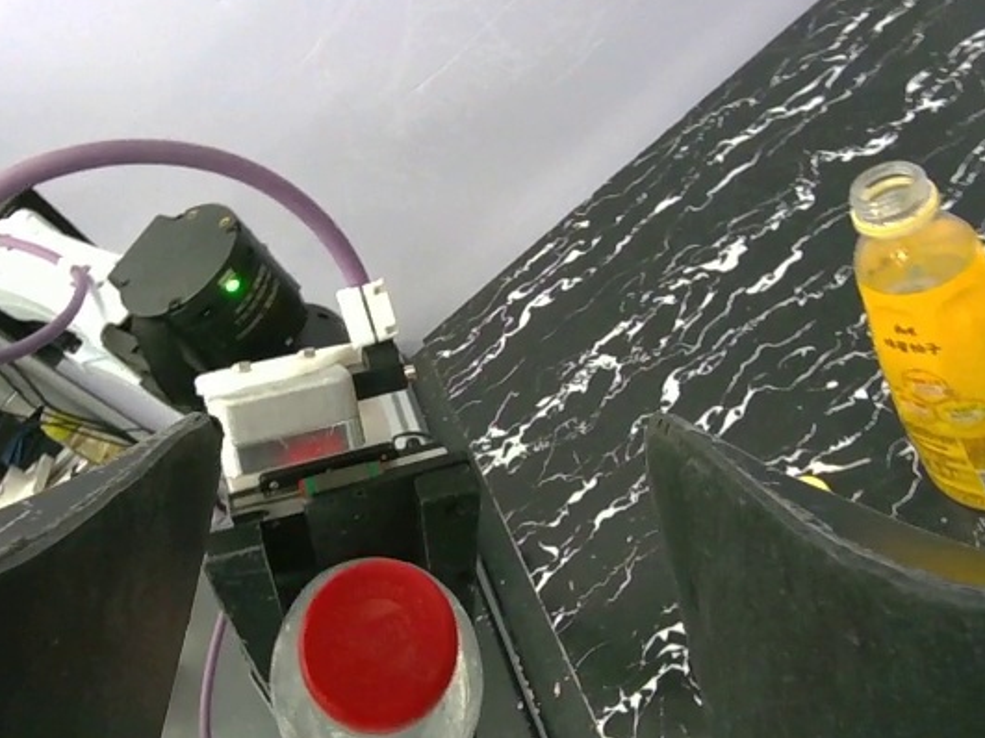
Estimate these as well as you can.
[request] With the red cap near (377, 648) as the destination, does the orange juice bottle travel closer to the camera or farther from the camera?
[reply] closer
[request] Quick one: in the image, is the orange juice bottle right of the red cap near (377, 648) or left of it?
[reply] right
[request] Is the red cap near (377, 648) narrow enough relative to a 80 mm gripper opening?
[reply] yes
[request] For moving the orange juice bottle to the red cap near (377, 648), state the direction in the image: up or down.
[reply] down
